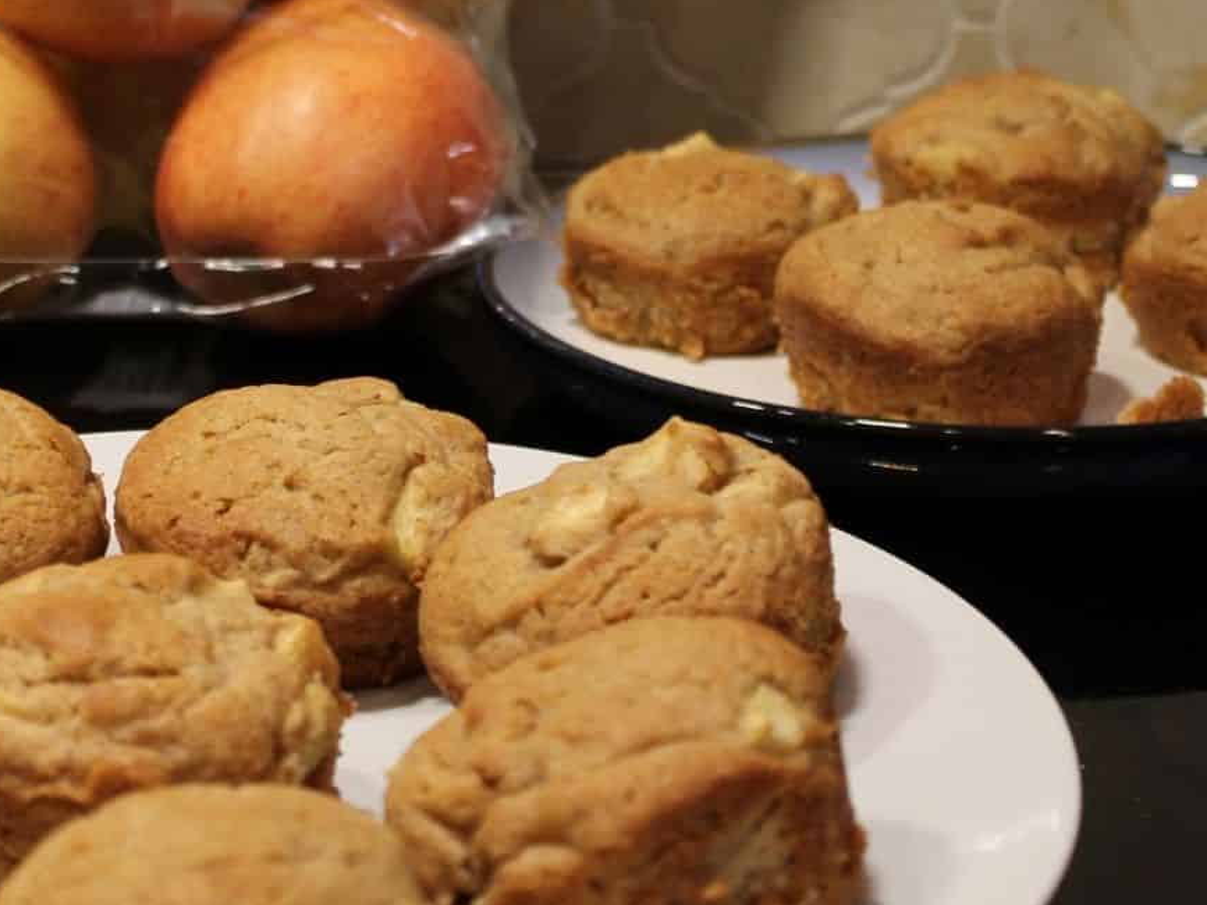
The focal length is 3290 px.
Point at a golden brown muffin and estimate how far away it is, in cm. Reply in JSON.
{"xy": [112, 698], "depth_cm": 51.7}
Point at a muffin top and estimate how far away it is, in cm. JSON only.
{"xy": [600, 746], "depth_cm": 50.2}
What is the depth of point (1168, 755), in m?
0.573
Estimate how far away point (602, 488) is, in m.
0.564
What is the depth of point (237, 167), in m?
0.717
